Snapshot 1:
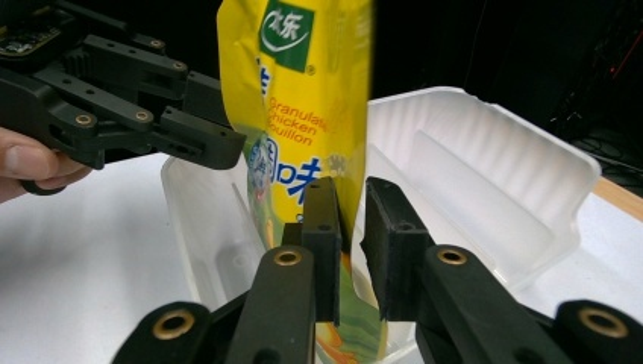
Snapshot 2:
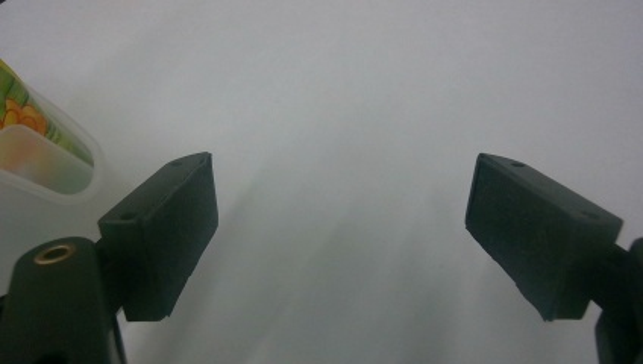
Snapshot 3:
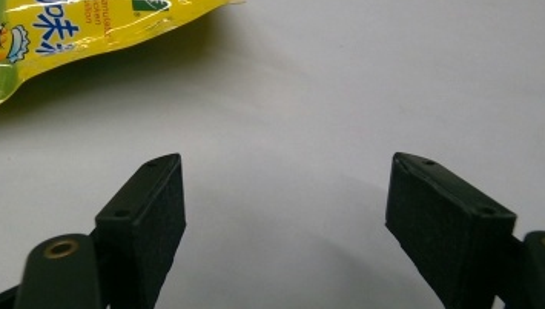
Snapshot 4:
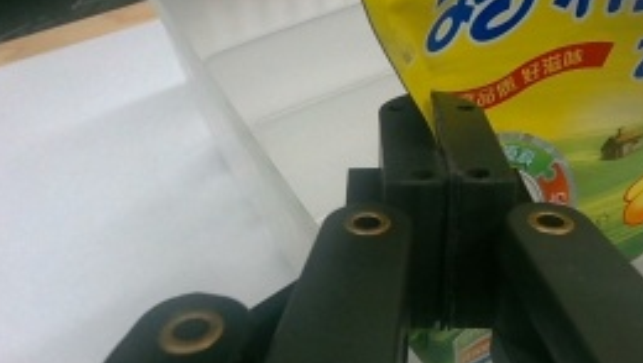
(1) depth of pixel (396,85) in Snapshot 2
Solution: Roughly 0.170 metres
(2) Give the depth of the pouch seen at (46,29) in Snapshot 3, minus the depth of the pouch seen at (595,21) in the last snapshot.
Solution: 0.063 metres
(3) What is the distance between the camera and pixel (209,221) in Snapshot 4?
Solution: Roughly 0.245 metres
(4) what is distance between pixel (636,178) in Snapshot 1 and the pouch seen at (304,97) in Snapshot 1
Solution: Roughly 1.848 metres
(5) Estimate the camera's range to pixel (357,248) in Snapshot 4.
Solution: Roughly 0.074 metres
